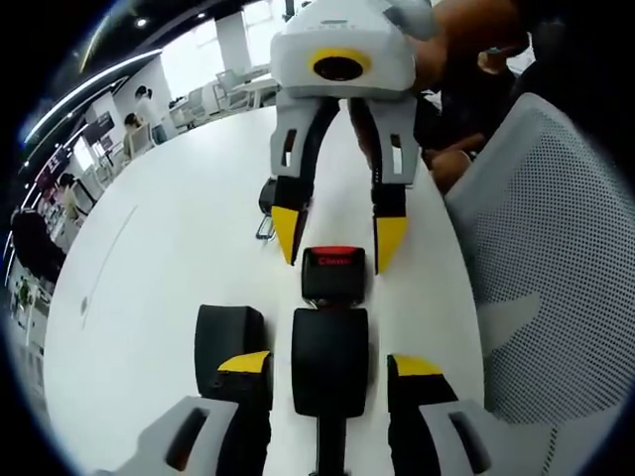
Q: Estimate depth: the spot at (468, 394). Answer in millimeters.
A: 119
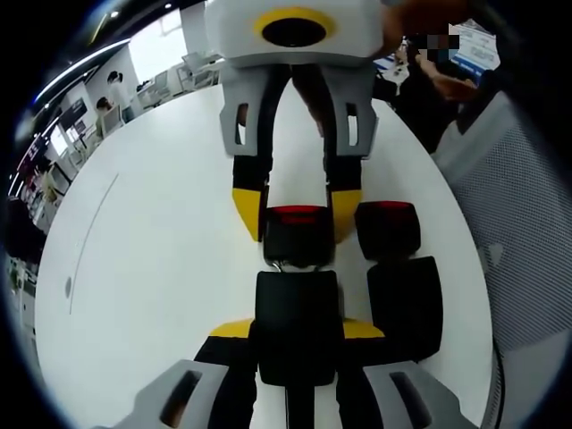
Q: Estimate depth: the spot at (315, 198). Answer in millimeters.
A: 186
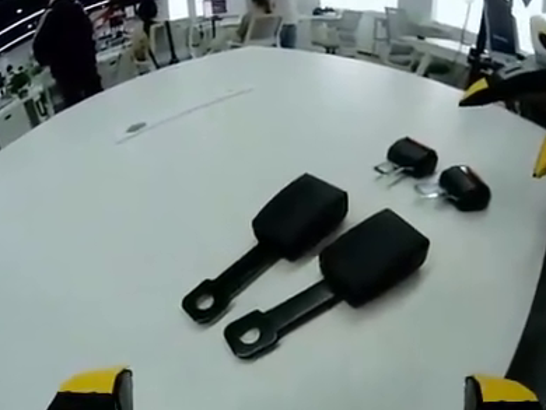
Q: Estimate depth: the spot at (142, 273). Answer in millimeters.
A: 231
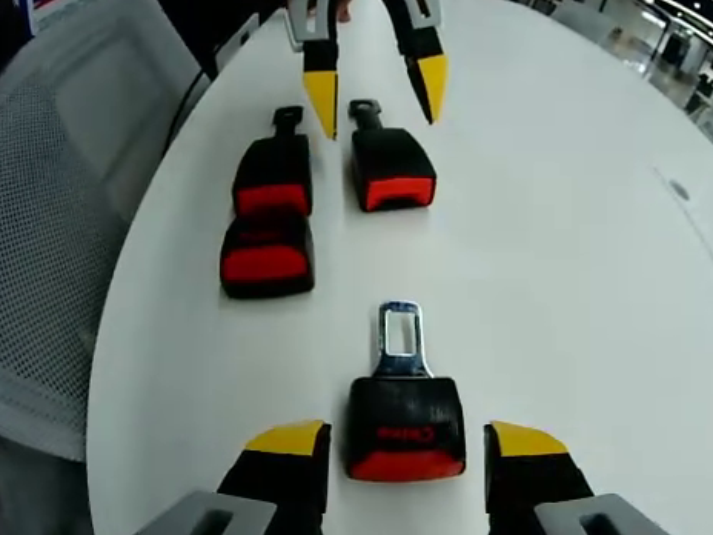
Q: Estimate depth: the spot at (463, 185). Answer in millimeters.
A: 249
